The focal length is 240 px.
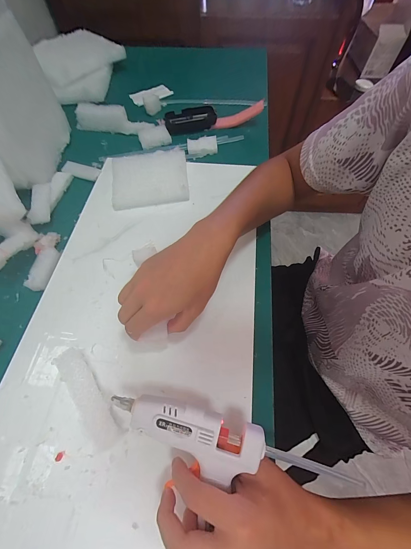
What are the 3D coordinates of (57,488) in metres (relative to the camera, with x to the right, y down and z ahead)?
(-0.148, 0.213, 0.243)

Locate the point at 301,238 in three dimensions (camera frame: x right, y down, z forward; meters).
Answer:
(0.519, -0.192, 1.311)

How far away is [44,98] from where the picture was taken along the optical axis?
1.490 feet

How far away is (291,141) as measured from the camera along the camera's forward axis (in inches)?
40.68

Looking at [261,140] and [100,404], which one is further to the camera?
[261,140]

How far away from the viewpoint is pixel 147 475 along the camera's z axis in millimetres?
248

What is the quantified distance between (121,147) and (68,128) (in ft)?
0.410

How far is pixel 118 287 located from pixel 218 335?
15.8 centimetres

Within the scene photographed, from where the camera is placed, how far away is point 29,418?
27.3 cm

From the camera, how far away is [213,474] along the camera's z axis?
8.15 inches

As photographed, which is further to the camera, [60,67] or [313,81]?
[313,81]

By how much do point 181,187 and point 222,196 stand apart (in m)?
0.074

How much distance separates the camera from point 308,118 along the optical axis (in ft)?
3.188

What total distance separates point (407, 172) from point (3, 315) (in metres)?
0.500

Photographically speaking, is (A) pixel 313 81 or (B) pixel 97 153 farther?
(A) pixel 313 81

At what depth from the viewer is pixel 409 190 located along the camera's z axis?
0.667 ft

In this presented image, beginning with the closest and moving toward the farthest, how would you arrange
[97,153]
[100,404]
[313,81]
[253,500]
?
[253,500]
[100,404]
[97,153]
[313,81]

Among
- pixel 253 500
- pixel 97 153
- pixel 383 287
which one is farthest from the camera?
pixel 97 153

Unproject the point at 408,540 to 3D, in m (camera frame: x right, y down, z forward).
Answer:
(0.184, 0.241, 0.221)

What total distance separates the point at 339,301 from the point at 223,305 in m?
0.146

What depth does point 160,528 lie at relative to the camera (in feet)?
0.624

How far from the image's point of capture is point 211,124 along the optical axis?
53.2 centimetres

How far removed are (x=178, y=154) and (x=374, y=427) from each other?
1.730 ft
